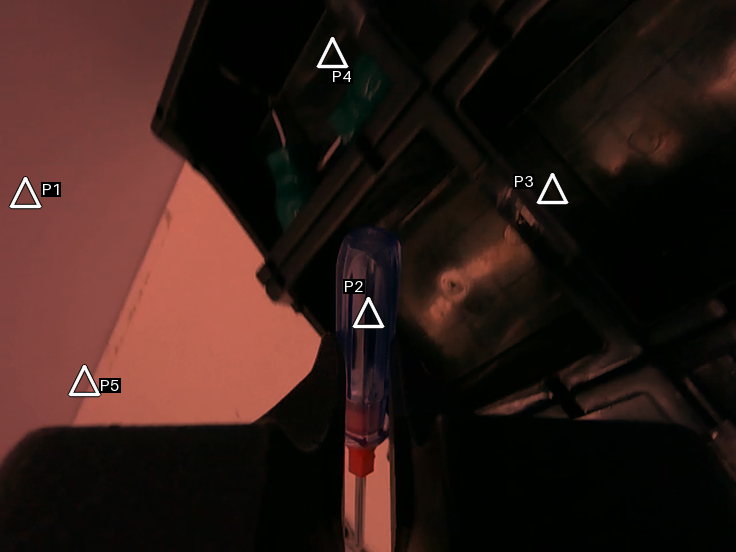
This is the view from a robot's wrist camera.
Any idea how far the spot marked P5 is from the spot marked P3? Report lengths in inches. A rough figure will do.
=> 25 inches
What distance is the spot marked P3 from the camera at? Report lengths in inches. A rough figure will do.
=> 9 inches
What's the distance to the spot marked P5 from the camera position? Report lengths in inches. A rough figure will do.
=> 23 inches
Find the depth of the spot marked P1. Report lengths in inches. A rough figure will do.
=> 12 inches
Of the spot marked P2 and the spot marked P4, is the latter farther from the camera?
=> Yes
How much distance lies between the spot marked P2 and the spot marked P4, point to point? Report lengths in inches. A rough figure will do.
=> 8 inches
